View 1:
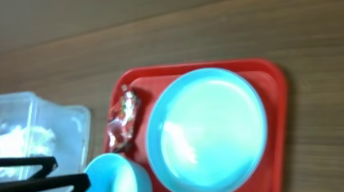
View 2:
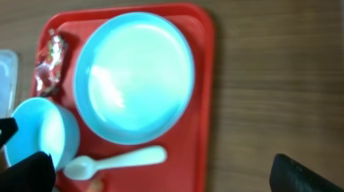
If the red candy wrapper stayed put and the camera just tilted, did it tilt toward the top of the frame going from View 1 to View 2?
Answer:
no
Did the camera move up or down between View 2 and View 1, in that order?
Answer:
up
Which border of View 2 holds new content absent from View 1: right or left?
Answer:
right
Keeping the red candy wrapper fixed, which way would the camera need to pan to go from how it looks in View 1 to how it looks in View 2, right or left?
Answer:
right
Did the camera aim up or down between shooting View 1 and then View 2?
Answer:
down
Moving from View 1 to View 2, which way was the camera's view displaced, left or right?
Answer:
right
